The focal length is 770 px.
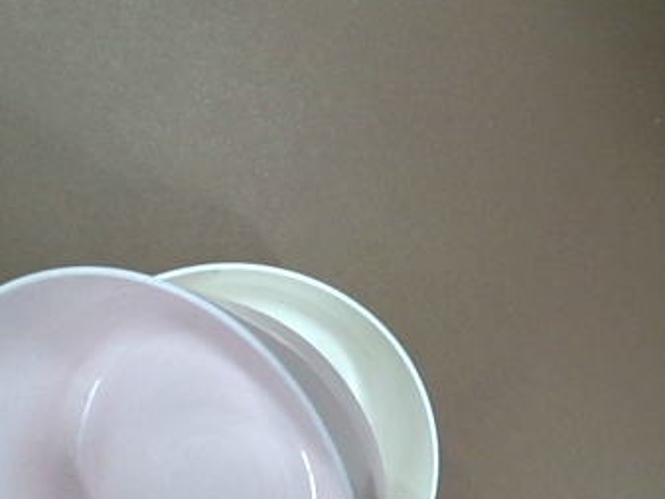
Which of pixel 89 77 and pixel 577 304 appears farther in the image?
pixel 577 304

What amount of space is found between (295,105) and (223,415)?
0.11m

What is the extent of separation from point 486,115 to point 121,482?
17.3cm

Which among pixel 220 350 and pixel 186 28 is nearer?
pixel 220 350

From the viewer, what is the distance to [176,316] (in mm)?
192

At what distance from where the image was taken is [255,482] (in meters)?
0.20

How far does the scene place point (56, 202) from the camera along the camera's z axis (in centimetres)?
25.3

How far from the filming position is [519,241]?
282 millimetres

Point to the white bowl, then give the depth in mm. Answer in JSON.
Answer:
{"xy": [371, 373], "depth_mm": 270}

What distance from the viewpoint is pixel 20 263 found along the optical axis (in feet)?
0.82

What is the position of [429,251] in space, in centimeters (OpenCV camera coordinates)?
(3.6, 0.1, 27.6)

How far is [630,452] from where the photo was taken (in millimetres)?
294

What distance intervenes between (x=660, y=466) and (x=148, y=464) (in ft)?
0.68

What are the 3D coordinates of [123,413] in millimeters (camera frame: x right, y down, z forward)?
(-53, 42, 204)

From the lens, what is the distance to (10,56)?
24.9 centimetres

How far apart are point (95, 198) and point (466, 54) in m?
0.14

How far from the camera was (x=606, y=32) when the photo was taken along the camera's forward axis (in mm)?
286

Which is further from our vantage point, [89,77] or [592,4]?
[592,4]

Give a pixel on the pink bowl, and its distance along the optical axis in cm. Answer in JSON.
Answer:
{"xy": [95, 472], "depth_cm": 20.7}
